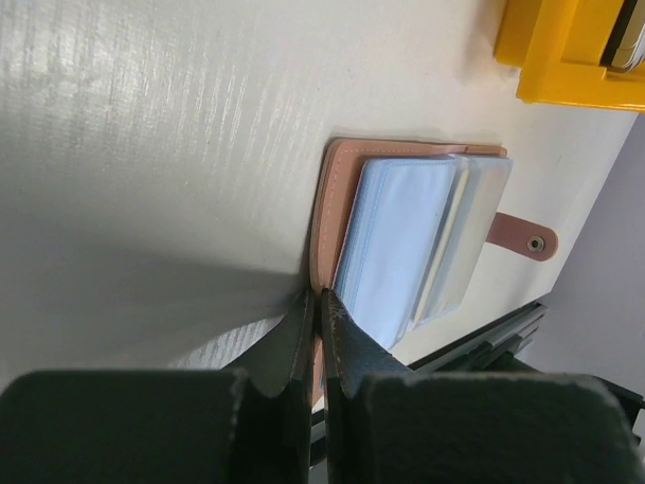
* **the spot at (222, 325) vs the spot at (186, 208) closest:** spot at (186, 208)
* **the spot at (627, 308) distance to camera (meters):** 0.674
* **the spot at (83, 324) distance to camera (meters):** 0.090
* **camera range to the spot at (333, 107) (meters):** 0.122
* **distance from camera to the spot at (425, 308) (meters):** 0.228
